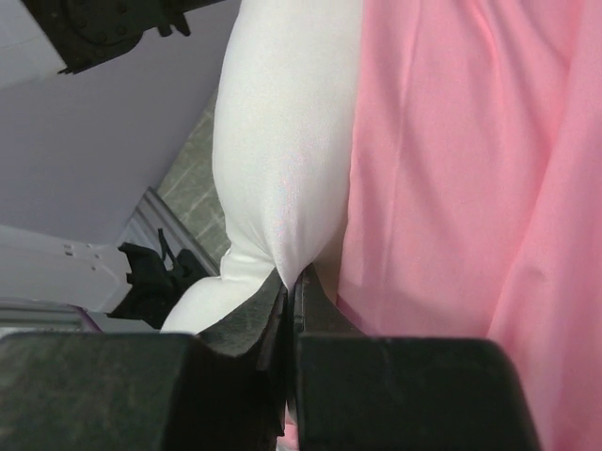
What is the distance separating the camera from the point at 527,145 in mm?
145

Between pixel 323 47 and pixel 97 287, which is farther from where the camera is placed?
pixel 97 287

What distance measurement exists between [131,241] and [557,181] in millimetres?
715

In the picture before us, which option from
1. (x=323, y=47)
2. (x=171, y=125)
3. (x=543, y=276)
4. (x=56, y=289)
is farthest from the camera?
(x=171, y=125)

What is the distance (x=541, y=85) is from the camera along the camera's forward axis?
0.14 meters

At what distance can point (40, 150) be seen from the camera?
56.8cm

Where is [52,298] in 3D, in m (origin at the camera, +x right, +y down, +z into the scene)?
(-0.258, 0.075, 0.367)

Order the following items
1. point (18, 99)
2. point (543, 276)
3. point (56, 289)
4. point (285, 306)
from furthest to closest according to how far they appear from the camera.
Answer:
point (18, 99) → point (56, 289) → point (543, 276) → point (285, 306)

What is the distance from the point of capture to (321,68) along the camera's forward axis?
157 mm

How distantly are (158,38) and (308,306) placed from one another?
63.5 centimetres

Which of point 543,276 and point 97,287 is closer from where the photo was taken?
point 543,276

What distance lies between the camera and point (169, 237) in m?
0.64

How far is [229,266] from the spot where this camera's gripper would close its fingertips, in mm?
40

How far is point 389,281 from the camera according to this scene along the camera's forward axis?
0.15 metres

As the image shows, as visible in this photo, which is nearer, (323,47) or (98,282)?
(323,47)

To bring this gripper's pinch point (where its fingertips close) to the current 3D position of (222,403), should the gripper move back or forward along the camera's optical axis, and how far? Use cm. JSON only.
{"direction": "back", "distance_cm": 10.4}

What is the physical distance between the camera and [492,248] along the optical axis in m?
0.14

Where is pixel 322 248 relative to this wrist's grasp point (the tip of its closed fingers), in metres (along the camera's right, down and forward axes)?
(0.011, -0.008, 0.001)

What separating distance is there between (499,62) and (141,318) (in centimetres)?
43.7

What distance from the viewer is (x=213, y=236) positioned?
22.71 inches

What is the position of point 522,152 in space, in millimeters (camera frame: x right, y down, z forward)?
(85, -28, 145)

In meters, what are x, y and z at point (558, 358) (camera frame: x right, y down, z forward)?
(0.088, 0.048, 0.129)

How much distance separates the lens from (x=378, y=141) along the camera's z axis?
0.15m

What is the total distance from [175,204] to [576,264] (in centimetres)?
62.7

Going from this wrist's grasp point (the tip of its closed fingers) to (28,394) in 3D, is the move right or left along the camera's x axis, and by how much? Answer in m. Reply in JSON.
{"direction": "left", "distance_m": 0.018}

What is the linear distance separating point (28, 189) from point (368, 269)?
64.6 cm

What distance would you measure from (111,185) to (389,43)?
0.64 metres
